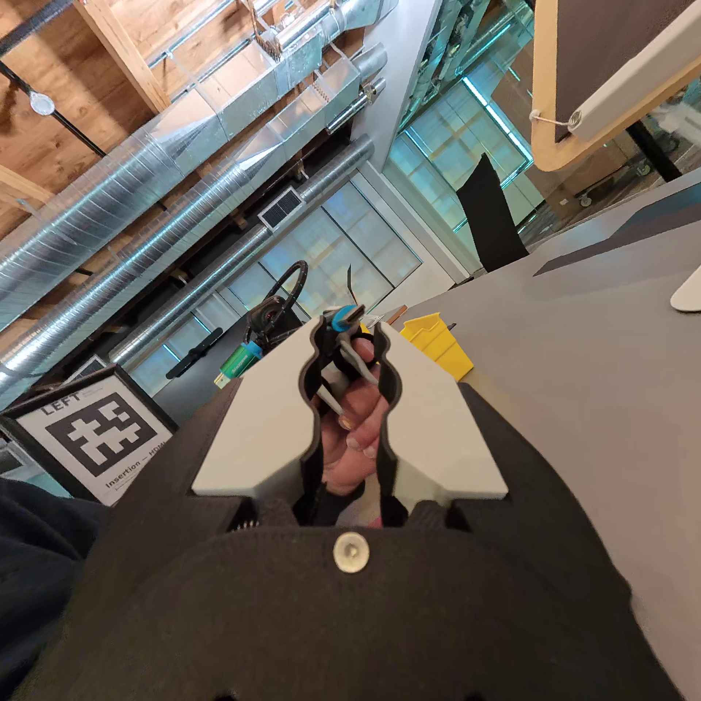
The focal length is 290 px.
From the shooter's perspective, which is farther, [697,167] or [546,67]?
[697,167]

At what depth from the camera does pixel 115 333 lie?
4418 millimetres

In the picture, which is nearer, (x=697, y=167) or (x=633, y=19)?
(x=633, y=19)

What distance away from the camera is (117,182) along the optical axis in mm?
2309

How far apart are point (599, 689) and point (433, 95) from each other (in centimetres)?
647.6

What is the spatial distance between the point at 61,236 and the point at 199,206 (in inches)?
47.83

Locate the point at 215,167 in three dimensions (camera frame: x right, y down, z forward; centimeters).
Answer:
(-142.2, -193.9, 310.8)

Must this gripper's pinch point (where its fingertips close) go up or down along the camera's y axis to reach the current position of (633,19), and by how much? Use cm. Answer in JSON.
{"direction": "up", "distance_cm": 21.4}

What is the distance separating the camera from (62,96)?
7.041ft

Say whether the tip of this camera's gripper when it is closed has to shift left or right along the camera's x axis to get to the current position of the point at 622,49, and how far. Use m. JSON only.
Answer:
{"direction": "right", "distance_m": 0.192}

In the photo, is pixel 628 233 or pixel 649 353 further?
pixel 628 233

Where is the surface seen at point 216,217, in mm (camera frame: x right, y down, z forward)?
(-1516, -1508, 3332)

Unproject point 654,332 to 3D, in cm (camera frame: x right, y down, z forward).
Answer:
(25.9, -1.5, 25.1)

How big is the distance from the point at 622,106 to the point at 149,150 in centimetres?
309.1

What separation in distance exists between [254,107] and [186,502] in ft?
11.378

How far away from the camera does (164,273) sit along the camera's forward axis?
13.414ft

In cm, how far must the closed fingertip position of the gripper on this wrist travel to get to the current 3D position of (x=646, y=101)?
25.8

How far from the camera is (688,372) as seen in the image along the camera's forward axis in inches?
7.90

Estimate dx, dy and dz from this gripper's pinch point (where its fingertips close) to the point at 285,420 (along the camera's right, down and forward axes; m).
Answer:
(-0.018, 0.034, -0.073)

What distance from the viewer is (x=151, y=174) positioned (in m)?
2.438

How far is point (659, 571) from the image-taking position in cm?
13.6

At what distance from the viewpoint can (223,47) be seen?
268.5 centimetres

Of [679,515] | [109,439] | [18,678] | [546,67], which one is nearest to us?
[679,515]

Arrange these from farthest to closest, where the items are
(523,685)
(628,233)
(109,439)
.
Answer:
1. (109,439)
2. (628,233)
3. (523,685)

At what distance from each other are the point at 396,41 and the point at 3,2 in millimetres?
3166

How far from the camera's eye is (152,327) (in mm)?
4330

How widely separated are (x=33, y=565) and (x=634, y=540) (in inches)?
17.07
